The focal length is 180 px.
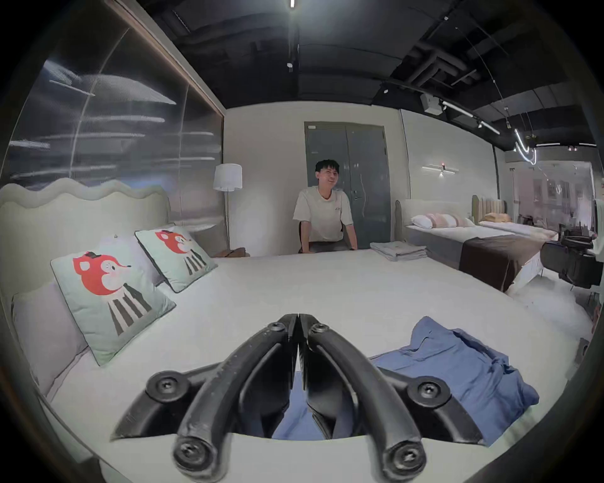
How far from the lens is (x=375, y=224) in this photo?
2891 millimetres

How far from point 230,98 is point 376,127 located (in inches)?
104.94

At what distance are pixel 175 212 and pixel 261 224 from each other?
4.671 ft

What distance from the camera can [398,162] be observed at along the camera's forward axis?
2.706m

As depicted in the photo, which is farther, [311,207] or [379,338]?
[311,207]

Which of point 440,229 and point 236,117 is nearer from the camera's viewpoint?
point 440,229

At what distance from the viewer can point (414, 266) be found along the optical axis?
0.882m

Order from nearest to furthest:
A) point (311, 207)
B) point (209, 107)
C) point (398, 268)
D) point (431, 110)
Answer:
point (398, 268) < point (311, 207) < point (209, 107) < point (431, 110)

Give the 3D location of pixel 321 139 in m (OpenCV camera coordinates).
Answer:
(0.298, -1.640, 2.589)

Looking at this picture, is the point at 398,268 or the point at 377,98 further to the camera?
the point at 377,98

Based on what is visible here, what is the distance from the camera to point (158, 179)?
3.735ft

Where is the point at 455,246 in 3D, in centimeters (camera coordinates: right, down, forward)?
(170.6, 6.0, 152.2)

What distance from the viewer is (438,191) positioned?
9.138 ft

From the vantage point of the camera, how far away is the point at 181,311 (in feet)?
1.799

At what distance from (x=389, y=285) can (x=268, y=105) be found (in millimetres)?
3178

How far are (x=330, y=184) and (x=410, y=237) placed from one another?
6.244 feet

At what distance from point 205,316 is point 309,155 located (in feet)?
8.805

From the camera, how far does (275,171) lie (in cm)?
262.6

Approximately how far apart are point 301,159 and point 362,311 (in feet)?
8.483

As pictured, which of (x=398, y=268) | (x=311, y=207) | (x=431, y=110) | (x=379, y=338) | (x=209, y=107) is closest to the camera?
(x=379, y=338)

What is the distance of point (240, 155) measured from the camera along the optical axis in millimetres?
2554

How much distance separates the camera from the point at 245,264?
43.73 inches

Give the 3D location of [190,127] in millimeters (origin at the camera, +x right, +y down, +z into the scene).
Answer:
(-1313, -1332, 1539)
